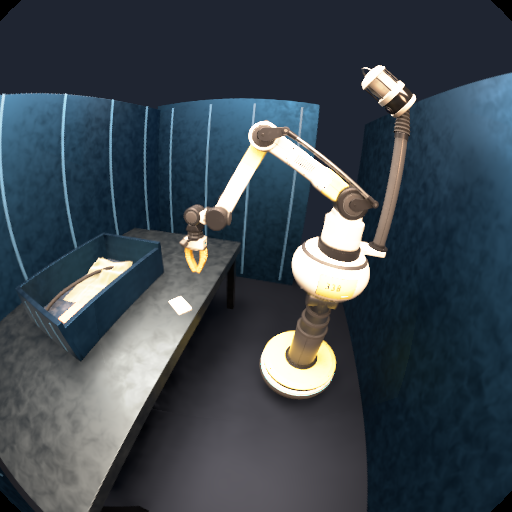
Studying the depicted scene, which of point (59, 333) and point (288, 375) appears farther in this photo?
point (288, 375)

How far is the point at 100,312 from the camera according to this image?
0.663 metres

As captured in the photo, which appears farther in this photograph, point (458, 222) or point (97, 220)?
point (97, 220)

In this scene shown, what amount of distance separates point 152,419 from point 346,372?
4.396 ft

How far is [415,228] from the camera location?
90.1cm

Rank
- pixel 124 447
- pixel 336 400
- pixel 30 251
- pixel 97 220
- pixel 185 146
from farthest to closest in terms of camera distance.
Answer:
pixel 185 146 → pixel 97 220 → pixel 336 400 → pixel 30 251 → pixel 124 447

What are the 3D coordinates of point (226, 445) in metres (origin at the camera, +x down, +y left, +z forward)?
(1.022, 0.159, 0.794)

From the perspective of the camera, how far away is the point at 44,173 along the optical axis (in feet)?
2.355

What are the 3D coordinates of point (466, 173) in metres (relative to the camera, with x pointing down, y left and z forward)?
(-0.331, -0.844, 0.485)

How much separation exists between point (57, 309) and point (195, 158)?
172.6 cm

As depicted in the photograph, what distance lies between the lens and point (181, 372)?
47.20 inches

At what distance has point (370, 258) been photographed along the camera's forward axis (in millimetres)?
1501

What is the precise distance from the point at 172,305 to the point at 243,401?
2.451 feet

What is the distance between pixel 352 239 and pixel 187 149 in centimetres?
181.6

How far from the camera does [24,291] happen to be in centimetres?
55.0

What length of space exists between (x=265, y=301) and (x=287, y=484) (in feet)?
5.158

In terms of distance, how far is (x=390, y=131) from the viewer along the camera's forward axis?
1165mm

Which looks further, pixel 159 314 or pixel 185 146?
pixel 185 146

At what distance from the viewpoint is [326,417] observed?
0.966m

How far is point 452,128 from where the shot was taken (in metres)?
0.513

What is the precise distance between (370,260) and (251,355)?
1.171 m

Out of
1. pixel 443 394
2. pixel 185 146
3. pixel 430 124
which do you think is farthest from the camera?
pixel 185 146

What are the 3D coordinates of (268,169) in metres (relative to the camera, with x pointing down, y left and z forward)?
(-0.782, -0.113, 1.783)
